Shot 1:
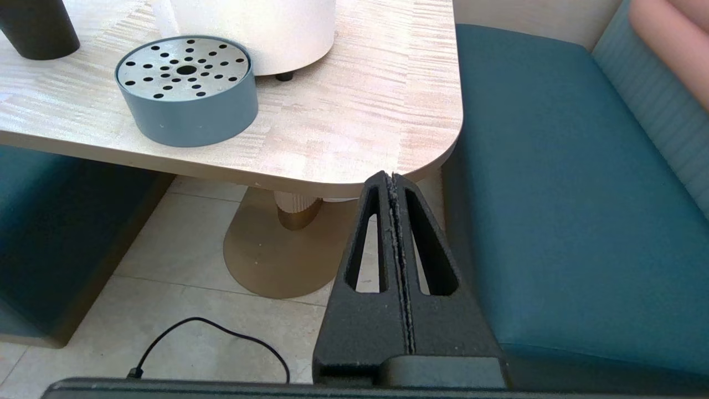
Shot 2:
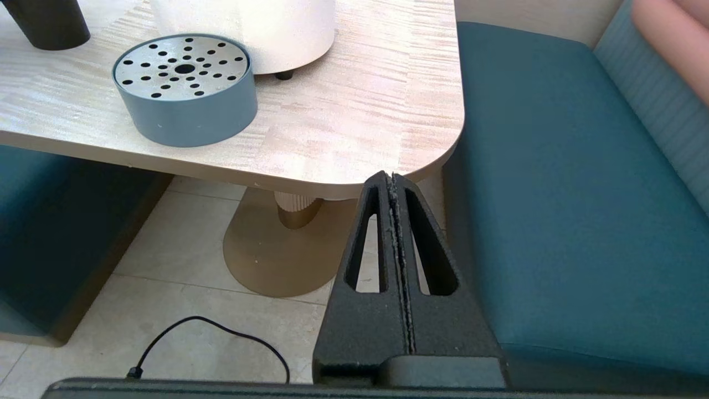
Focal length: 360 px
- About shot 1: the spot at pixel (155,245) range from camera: 1096 millimeters
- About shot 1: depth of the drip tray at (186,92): 306 millimeters
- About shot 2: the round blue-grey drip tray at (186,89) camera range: 304 millimeters
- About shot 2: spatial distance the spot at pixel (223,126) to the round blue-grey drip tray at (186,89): 43 millimeters
